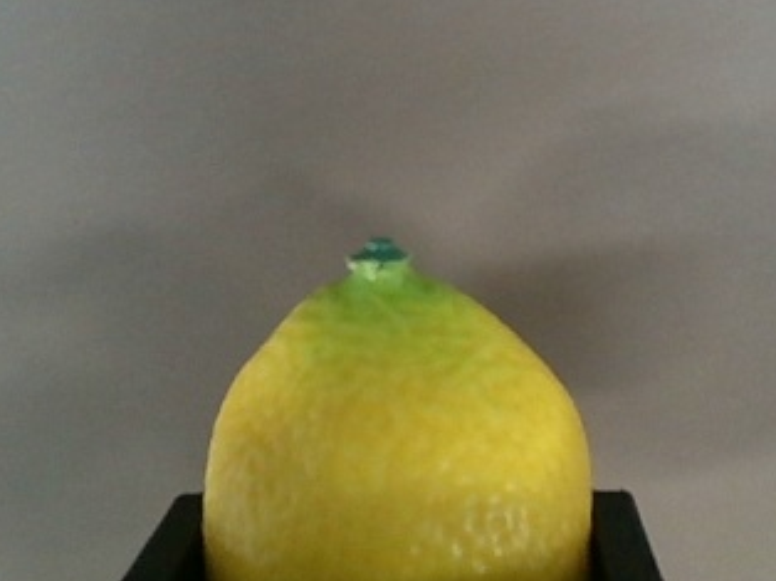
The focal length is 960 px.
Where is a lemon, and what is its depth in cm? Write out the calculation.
Position in the image: (399, 483)
Endpoints: (205, 506), (589, 501)
Size in the image = √((589 - 205)² + (506 - 501)²) = 384 px
Actual size ≈ 5.5 cm
Depth = focal length × actual size / size in the image = 960 × 5.5 / 384 = 13.8 cm
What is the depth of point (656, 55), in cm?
17.8
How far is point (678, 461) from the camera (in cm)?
22.4
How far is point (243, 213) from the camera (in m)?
0.20
